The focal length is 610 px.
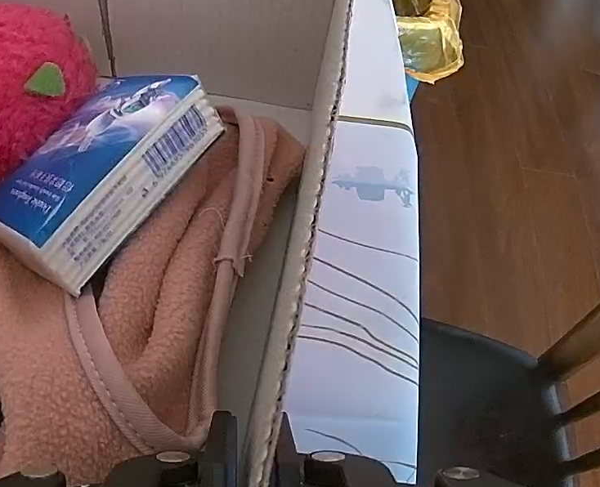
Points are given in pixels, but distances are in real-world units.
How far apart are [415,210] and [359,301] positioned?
2.11 inches

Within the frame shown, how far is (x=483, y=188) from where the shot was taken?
48.01 inches

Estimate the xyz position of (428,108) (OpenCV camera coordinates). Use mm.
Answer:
(289, -303, 1323)

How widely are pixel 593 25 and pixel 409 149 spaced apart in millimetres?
1733

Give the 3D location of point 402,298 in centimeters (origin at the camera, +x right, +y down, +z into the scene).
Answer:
(4.1, 2.2, 23.9)

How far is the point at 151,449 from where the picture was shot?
142mm

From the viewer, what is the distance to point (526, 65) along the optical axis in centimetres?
146.9

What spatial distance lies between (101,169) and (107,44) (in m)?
0.116

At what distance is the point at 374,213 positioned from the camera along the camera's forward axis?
0.847 feet

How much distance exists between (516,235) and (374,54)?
3.071 ft

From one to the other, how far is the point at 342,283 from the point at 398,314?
25mm

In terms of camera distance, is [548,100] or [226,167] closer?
[226,167]

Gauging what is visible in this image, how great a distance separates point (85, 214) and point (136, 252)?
2.1 cm

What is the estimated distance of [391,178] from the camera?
27.0 cm

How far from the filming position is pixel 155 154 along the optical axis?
0.179 meters

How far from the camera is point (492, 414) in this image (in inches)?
21.98

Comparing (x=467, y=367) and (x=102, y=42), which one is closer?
(x=102, y=42)

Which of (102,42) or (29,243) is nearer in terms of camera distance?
(29,243)

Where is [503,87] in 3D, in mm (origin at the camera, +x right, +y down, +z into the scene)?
(499, -382, 1402)

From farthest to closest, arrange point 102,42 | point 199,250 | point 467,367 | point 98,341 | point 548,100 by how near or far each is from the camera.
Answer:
point 548,100, point 467,367, point 102,42, point 199,250, point 98,341

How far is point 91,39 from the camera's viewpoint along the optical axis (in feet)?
0.834

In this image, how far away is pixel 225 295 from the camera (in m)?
0.183

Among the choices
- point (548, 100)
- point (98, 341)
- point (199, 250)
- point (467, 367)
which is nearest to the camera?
point (98, 341)
